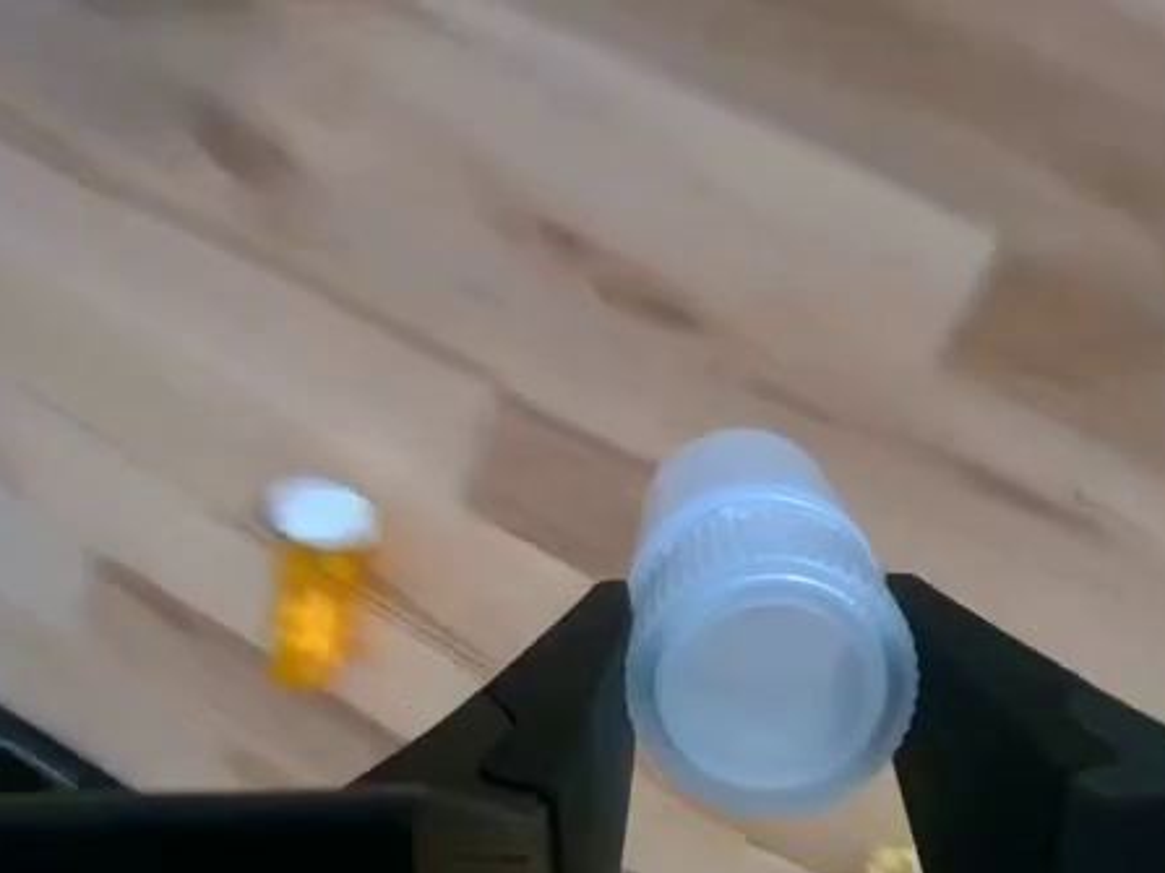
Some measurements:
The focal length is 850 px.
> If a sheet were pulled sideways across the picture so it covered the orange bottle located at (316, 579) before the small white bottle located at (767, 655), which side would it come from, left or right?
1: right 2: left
2
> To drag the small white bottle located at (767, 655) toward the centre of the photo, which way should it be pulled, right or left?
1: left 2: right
1
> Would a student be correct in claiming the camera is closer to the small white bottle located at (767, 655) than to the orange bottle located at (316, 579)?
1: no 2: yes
2
